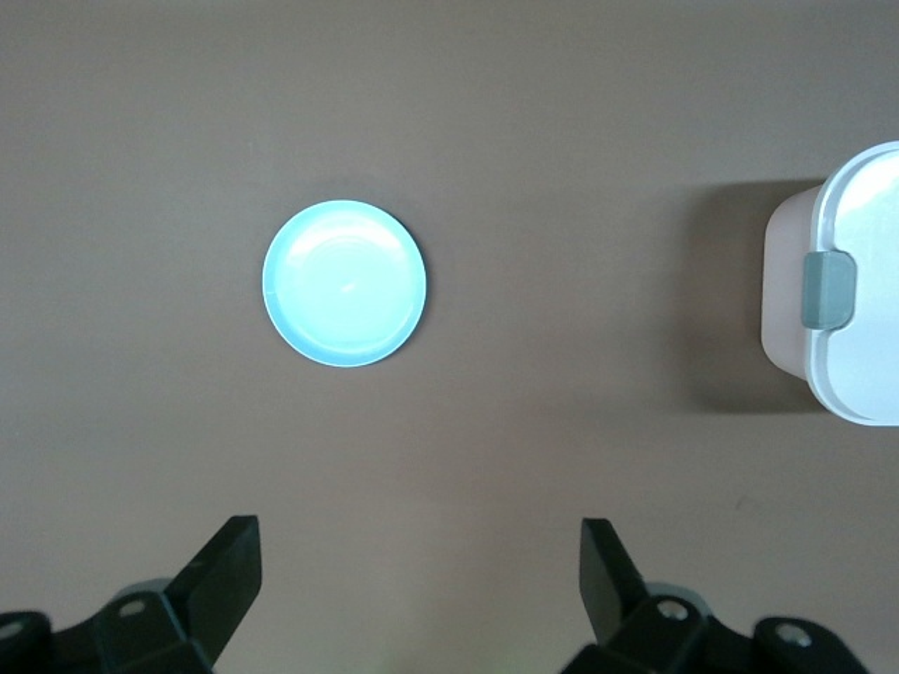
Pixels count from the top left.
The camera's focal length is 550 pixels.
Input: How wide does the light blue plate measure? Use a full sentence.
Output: The breadth of the light blue plate is about 18 cm.
